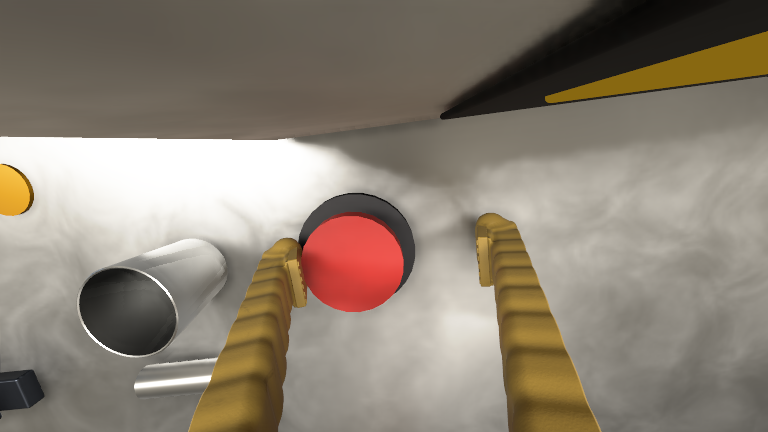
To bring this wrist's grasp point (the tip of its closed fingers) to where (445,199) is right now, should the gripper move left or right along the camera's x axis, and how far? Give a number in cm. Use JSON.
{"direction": "right", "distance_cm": 4.2}

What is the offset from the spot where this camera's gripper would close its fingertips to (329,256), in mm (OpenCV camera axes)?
(-41, 1, -18)

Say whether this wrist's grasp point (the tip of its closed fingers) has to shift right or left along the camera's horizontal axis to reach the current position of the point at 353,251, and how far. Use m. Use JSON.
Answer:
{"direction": "left", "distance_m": 0.024}

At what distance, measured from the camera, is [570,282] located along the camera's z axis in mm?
252

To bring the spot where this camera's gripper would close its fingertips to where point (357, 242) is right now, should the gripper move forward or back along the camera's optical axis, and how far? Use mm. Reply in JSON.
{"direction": "back", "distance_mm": 21}

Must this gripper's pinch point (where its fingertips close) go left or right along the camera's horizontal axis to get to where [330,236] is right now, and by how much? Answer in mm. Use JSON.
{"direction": "left", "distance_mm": 40}

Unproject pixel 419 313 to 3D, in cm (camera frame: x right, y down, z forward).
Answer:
(2.9, 8.0, 26.0)

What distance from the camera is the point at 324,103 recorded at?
0.269 ft

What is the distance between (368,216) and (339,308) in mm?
69

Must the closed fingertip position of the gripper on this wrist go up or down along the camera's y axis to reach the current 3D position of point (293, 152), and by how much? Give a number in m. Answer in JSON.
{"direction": "up", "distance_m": 0.073}

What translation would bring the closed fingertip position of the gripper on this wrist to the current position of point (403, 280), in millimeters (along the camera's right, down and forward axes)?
(11, 23, 13)

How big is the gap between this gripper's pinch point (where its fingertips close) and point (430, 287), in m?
0.05

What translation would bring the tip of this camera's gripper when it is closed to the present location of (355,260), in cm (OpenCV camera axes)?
(-2.3, 0.4, -1.8)

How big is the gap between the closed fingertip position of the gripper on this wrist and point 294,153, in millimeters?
101

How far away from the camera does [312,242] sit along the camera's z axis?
0.21 metres

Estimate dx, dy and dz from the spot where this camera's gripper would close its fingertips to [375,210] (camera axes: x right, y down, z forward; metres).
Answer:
(-0.010, -0.031, 0.001)

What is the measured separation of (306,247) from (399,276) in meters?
0.07

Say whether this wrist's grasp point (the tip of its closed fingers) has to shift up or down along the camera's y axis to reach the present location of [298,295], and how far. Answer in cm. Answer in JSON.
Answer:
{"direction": "down", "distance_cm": 2.3}

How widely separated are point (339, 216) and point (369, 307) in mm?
68

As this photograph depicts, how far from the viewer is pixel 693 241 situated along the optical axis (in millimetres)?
242
